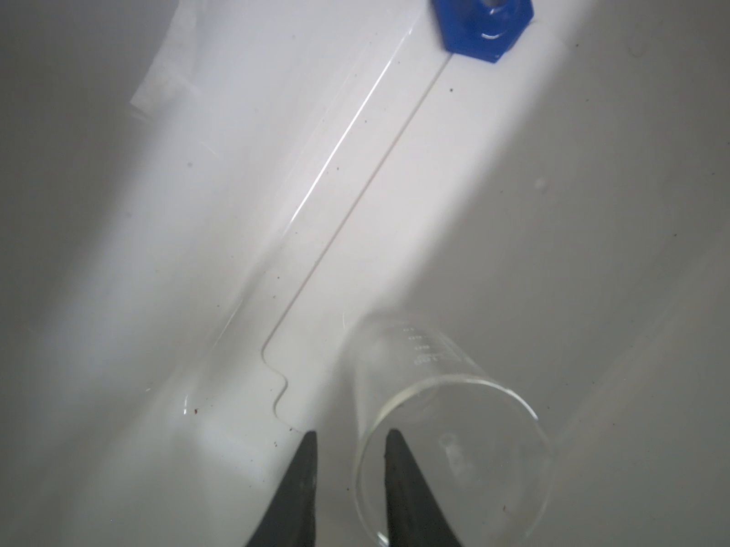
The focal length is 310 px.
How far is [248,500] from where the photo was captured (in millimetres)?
161

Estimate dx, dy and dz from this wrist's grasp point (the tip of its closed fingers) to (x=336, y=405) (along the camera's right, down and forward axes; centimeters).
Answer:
(-1.0, 1.2, 6.2)

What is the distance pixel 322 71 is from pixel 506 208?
102 millimetres

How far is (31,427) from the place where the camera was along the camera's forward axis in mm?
148

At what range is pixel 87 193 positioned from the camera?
134 millimetres

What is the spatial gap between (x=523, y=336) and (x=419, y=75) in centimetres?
12.6

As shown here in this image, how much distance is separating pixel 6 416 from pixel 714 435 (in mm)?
378

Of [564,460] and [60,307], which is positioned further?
[564,460]

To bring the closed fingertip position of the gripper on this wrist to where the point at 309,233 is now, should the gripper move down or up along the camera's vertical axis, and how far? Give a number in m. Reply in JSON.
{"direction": "up", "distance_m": 0.068}

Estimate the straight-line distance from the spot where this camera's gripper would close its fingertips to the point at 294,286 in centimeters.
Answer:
7.4

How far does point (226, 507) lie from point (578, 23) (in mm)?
278

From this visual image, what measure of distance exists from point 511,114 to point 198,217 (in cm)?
14.9

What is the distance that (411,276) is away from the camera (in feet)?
0.489

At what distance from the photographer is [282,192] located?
5.43 inches

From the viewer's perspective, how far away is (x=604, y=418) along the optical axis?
0.170 metres

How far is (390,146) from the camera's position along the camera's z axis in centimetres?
13.9

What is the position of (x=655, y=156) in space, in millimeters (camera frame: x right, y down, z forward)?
(136, -52, 151)

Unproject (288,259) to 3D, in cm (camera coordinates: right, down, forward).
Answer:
(-3.6, -0.6, 14.3)

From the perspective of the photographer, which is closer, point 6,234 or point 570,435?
point 6,234

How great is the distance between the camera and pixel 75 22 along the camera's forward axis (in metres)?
0.125

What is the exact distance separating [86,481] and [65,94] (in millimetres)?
179

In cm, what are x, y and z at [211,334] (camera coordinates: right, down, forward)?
(-7.5, 2.8, 14.5)

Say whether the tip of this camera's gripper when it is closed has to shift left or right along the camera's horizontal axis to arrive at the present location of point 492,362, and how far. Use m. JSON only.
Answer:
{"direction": "right", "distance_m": 0.070}

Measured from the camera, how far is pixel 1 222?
0.438ft

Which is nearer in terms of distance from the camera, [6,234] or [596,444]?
[6,234]
